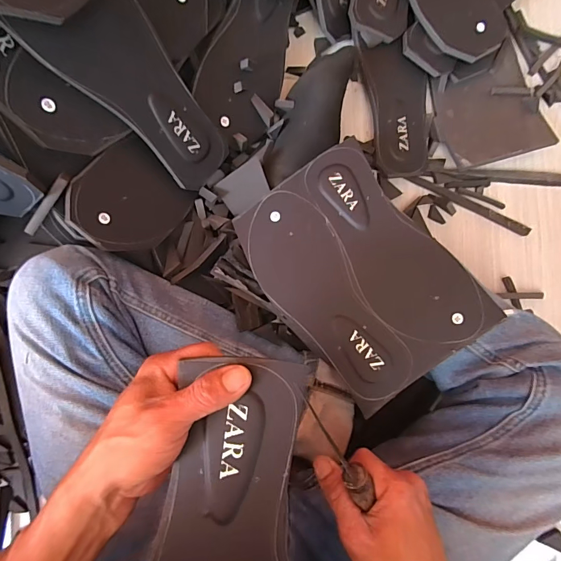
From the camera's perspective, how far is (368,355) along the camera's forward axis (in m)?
0.393

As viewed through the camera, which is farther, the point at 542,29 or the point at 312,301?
the point at 542,29

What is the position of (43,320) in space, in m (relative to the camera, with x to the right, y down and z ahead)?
(-0.205, 0.035, 0.324)

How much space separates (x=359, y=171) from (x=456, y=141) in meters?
0.186

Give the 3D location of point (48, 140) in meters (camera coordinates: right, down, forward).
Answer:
(-0.209, -0.126, 0.336)

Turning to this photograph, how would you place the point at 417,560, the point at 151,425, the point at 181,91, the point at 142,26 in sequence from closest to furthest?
the point at 151,425 < the point at 417,560 < the point at 142,26 < the point at 181,91

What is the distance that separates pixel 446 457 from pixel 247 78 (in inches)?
18.29

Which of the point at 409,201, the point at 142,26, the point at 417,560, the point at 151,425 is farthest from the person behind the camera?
the point at 409,201

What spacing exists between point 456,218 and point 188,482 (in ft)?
1.534

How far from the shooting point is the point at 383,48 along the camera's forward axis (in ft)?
1.626

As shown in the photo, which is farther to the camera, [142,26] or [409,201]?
[409,201]

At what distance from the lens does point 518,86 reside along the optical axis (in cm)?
53.5

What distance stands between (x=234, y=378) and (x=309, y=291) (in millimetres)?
195

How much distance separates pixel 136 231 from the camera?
0.390 meters

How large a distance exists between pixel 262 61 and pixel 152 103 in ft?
0.527

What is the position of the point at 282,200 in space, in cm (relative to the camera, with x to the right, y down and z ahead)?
(0.2, -9.1, 42.4)

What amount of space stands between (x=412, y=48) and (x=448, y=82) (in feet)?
0.234

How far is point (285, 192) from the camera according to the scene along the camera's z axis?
1.390 ft

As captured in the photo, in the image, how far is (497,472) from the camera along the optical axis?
0.340 meters

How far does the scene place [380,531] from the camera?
26.9 centimetres

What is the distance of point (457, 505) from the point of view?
349mm

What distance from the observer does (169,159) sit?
401mm

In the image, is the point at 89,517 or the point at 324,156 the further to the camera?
the point at 324,156
